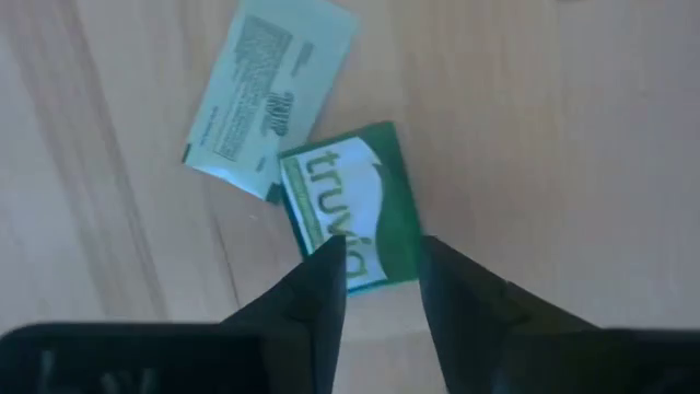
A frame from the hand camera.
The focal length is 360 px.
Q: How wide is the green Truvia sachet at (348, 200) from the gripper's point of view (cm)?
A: Close to 4.0 cm.
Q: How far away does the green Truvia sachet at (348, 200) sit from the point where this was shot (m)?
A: 0.116 m.
